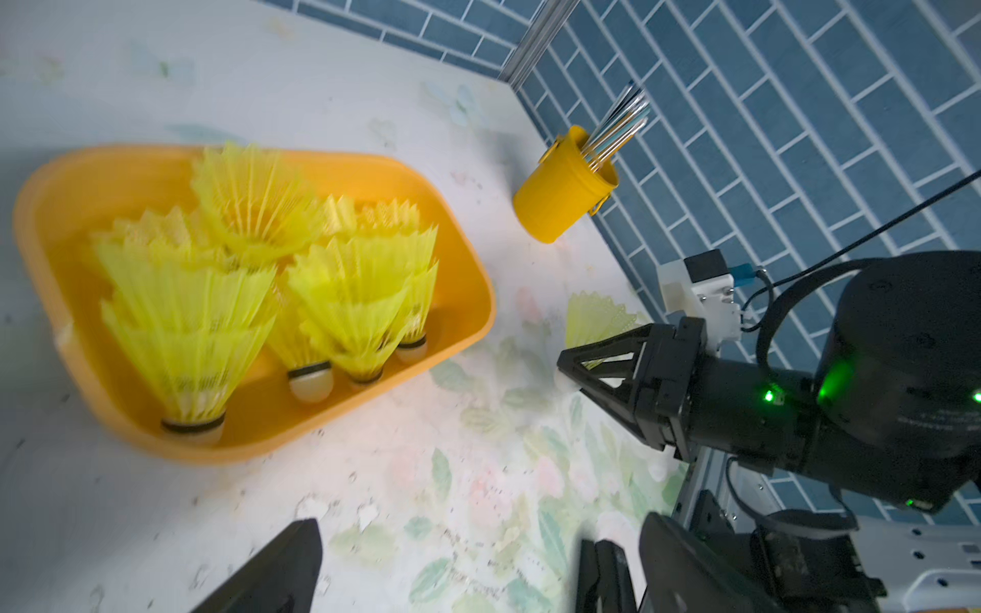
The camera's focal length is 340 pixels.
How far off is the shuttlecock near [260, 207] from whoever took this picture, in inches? roughly 8.4 inches
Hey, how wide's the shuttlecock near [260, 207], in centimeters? roughly 6.3 centimeters
